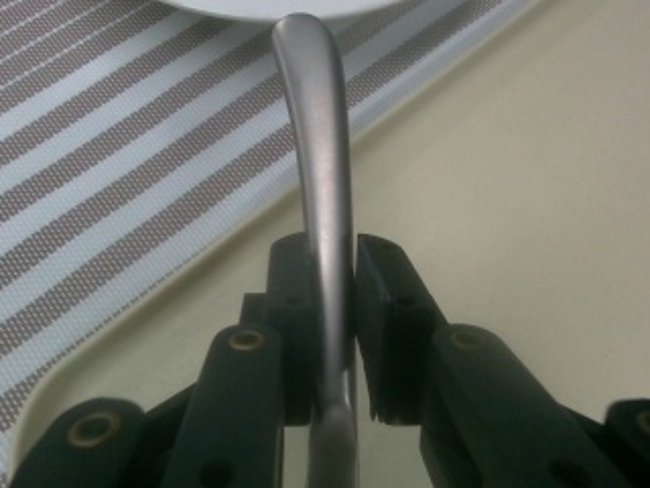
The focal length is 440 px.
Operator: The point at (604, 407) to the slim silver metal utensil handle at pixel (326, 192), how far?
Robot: 14 centimetres
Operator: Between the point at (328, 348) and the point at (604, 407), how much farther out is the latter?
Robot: 7 centimetres
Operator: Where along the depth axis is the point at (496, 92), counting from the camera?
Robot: 20 centimetres
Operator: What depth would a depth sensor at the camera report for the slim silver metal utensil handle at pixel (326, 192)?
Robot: 9 centimetres
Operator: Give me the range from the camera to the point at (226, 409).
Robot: 6 centimetres
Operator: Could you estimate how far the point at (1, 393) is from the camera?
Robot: 14 centimetres
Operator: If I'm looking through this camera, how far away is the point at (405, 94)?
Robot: 19 centimetres
